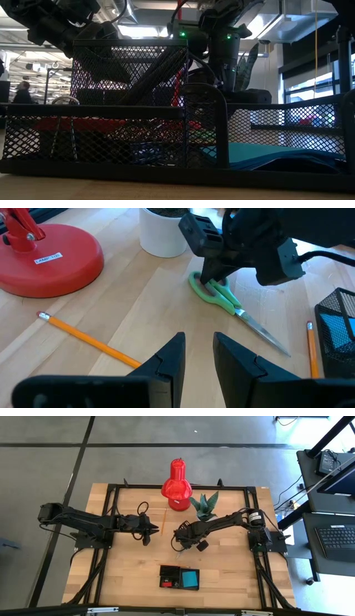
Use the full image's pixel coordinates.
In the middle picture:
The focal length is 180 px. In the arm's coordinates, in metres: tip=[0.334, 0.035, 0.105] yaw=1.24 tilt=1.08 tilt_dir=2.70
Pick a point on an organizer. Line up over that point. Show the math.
Organizer: pixel (338, 330)
Spot straight below the gripper: (166, 395)
Gap right in the picture ≈ 0.238 m
Gap up in the picture ≈ 0.088 m
Picture right, in the arm's axes = (cos(yaw), sin(yaw)) = (cos(1.24), sin(1.24)) = (0.325, 0.946)
Picture up, in the arm's axes = (-sin(yaw), cos(yaw)) = (-0.946, 0.325)
Move = gap right * picture right + gap up * picture up = 0.238 * (0.325, 0.946) + 0.088 * (-0.946, 0.325) = (-0.006, 0.254) m
Goal = tip + move = (0.334, 0.035) + (-0.006, 0.254) = (0.328, 0.289) m
Distance to move = sqrt((-0.006)^2 + 0.254^2) = 0.254 m
Lined up before moving (within 0.02 m)? 0.254 >= 0.02, so no
